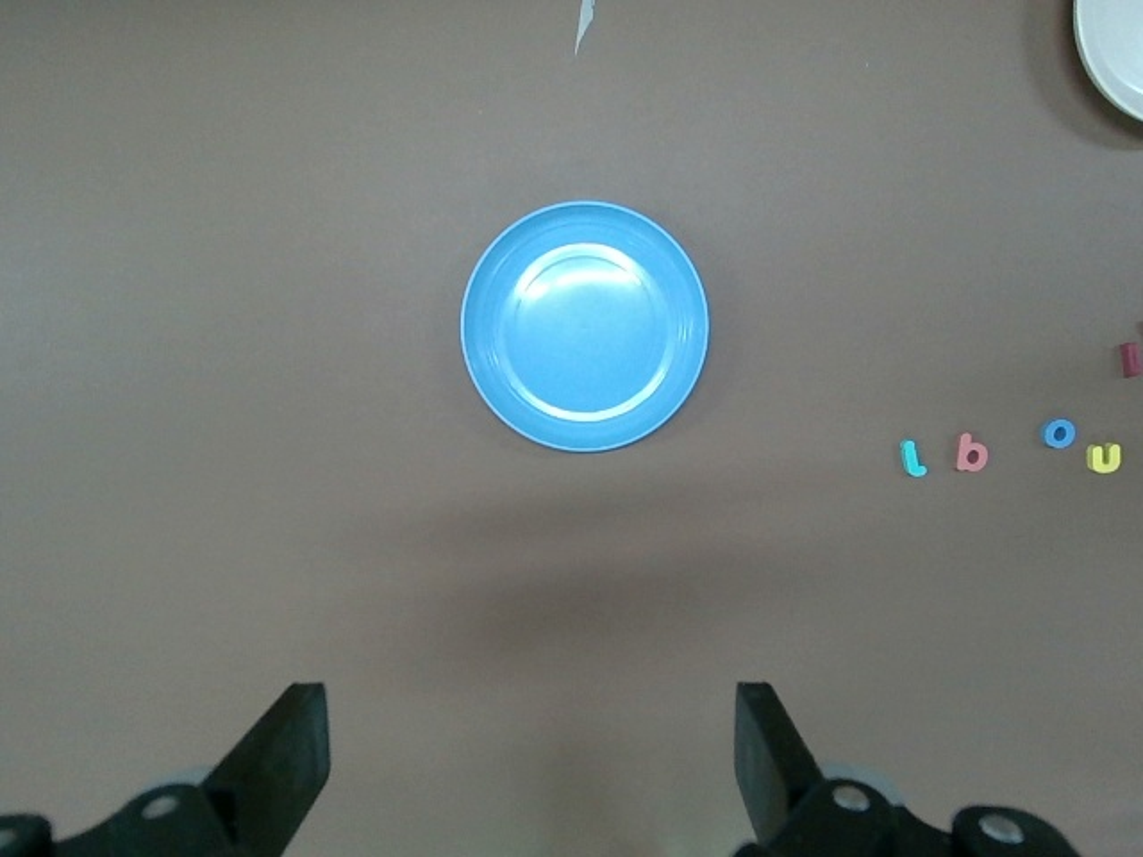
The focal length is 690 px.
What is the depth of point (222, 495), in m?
0.596
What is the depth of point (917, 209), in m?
0.555
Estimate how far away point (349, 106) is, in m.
0.548
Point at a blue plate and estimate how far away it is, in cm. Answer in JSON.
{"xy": [584, 322], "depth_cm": 56.6}
